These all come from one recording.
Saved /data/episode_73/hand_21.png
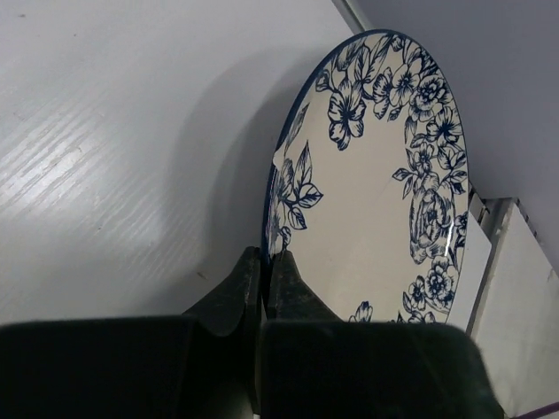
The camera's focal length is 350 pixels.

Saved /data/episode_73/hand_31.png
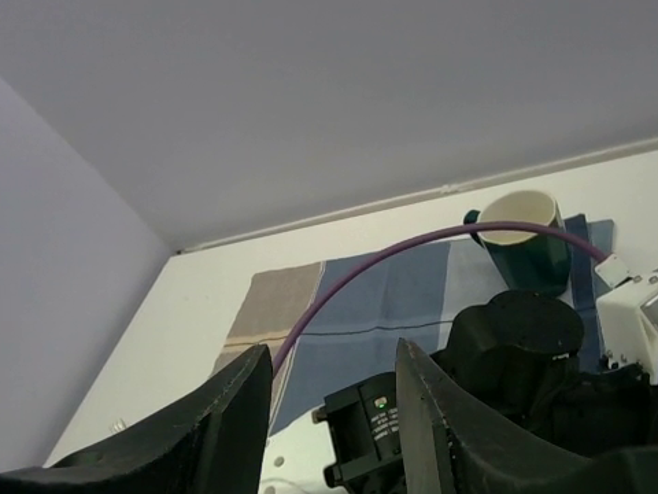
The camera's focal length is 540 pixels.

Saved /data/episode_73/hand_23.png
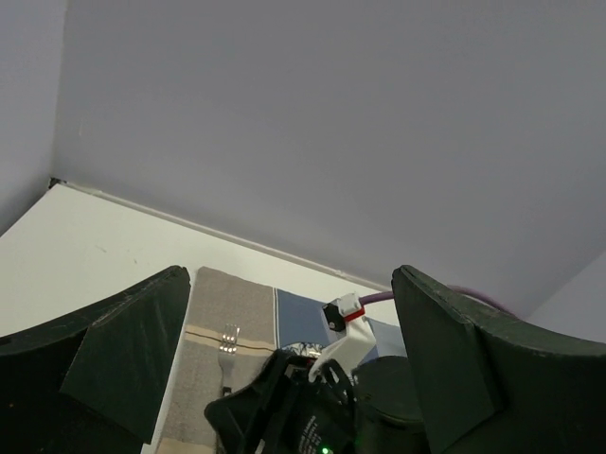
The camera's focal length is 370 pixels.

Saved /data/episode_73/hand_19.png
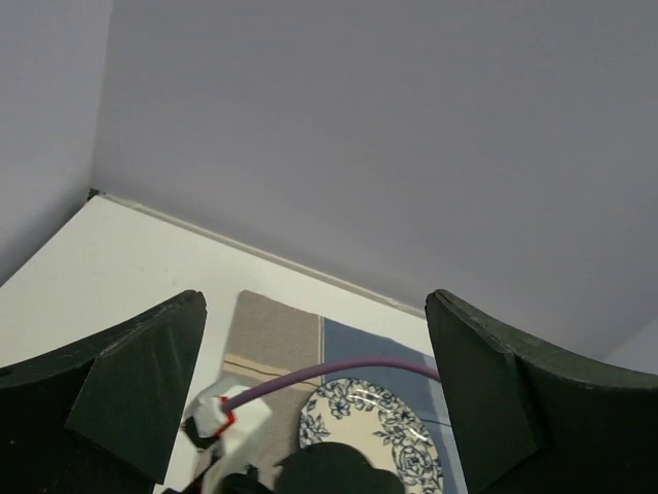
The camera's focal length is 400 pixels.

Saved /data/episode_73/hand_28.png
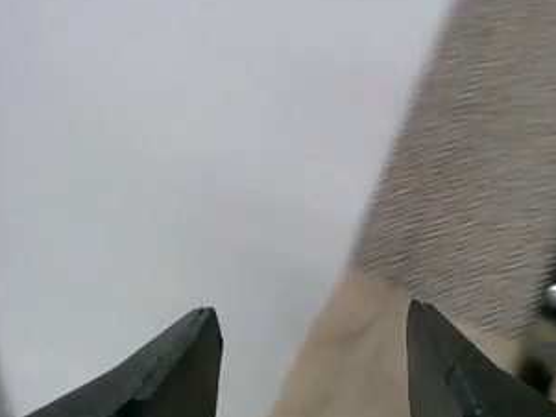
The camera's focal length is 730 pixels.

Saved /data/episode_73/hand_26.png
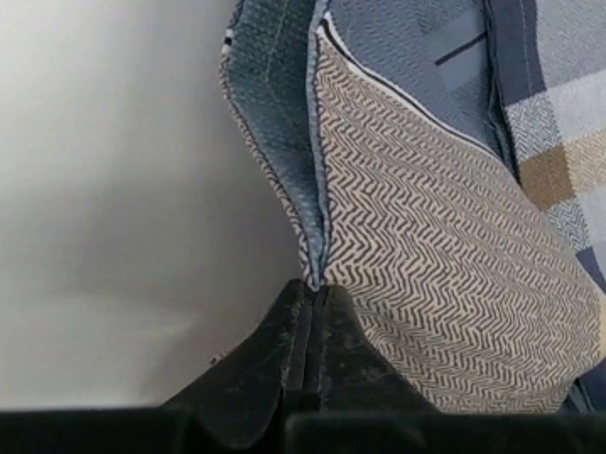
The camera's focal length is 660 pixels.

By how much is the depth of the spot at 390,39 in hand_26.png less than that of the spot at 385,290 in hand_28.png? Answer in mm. 39 millimetres
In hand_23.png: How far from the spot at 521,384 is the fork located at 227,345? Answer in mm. 533 millimetres
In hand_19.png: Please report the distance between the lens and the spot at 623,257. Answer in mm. 789 millimetres
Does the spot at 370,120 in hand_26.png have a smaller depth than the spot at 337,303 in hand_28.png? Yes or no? Yes
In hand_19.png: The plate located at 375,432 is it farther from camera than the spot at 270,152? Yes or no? No
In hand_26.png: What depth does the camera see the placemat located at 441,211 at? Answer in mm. 183 millimetres
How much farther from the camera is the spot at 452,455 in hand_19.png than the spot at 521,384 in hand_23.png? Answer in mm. 535 millimetres
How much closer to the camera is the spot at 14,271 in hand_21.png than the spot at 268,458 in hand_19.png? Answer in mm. 356 millimetres
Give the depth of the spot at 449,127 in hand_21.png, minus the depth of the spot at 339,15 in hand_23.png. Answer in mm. -329 millimetres
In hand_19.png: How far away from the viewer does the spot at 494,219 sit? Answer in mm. 744 millimetres
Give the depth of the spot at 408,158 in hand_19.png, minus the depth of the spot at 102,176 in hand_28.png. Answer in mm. 360 millimetres
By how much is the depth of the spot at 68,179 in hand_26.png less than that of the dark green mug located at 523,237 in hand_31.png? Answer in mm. 298 millimetres
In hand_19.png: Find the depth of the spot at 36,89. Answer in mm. 459 millimetres
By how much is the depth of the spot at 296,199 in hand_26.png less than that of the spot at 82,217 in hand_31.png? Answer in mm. 860 millimetres
